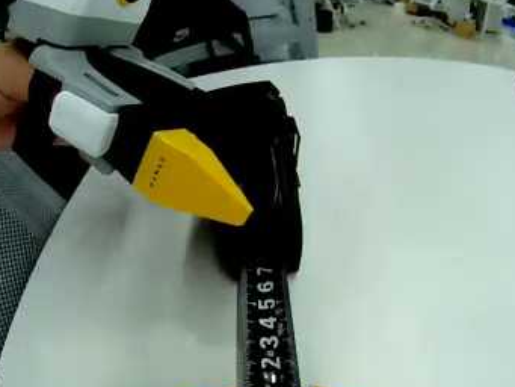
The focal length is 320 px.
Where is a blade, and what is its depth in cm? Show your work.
Pixel: (266, 336)
Edges: (238, 343), (293, 335)
Apparent span = √((293 − 238)² + (343 − 335)²) = 56 px
Real span ≈ 2.3 cm
Distance from the camera = focal length × real span / apparent span = 320 × 2.3 / 56 = 13.1 cm
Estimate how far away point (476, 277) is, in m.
0.157
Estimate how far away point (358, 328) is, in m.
0.151
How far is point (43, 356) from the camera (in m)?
0.152
